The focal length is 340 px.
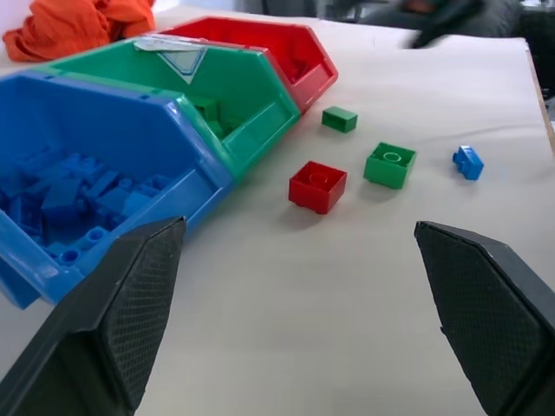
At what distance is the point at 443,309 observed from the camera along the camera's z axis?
8.5 cm

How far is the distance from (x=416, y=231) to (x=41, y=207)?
0.220 m

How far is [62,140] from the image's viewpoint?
9.96 inches

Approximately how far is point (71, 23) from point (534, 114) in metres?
0.565

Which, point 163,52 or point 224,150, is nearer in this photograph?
point 224,150

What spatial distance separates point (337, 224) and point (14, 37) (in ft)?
1.698

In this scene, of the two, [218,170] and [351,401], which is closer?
[351,401]

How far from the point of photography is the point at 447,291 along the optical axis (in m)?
0.084

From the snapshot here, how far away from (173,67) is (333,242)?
0.215 metres

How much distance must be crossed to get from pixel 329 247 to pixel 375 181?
0.080 meters

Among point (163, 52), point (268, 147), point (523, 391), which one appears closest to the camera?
point (523, 391)

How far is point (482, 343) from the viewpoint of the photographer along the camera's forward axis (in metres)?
0.069

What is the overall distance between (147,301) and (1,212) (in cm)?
10.8

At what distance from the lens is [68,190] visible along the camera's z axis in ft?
0.729

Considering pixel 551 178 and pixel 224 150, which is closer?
pixel 224 150

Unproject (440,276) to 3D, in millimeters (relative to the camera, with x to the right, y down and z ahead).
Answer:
(42, 17, 88)

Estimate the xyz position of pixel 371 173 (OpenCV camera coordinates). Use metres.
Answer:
(0.071, -0.027, 0.259)

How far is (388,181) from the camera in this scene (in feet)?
0.837

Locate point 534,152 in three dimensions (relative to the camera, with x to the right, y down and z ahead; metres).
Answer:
(0.224, -0.049, 0.293)

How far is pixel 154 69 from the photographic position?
31.0cm

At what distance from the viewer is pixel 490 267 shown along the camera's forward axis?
0.226 feet

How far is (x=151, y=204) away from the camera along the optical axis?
16.7 centimetres

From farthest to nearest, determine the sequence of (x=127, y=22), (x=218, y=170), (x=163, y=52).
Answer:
1. (x=127, y=22)
2. (x=163, y=52)
3. (x=218, y=170)
